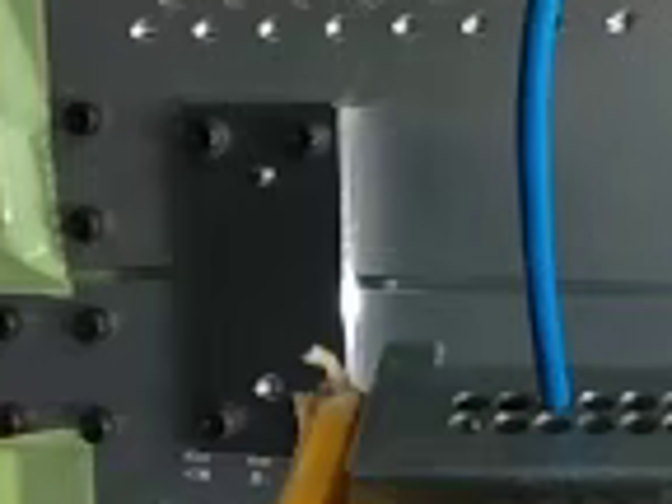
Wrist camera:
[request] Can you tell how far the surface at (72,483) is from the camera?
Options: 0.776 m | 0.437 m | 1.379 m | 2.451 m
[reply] 0.437 m
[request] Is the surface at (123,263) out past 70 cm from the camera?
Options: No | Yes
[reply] No
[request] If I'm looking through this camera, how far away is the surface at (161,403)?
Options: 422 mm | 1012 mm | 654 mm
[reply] 422 mm
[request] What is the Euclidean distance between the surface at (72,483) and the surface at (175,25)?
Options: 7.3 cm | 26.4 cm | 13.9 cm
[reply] 13.9 cm
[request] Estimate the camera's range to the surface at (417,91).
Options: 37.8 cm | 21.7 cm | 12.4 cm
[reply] 37.8 cm
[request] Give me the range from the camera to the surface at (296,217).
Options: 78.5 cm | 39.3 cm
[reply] 39.3 cm
